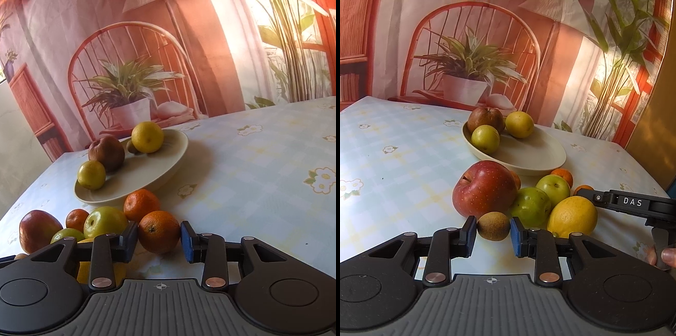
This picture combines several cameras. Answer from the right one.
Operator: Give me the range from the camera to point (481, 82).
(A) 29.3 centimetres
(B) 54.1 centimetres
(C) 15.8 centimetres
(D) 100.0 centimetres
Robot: (B)
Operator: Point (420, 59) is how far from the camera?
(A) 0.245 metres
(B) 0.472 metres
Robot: (B)
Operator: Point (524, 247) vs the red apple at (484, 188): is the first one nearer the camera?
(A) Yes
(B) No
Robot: (A)
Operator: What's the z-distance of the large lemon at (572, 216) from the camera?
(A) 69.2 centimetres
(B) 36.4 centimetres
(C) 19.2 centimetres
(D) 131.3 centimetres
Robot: (C)
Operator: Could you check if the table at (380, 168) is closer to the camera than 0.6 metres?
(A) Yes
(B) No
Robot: (A)
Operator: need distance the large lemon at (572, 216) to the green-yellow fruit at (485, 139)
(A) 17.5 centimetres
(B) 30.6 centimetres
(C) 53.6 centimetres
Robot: (A)
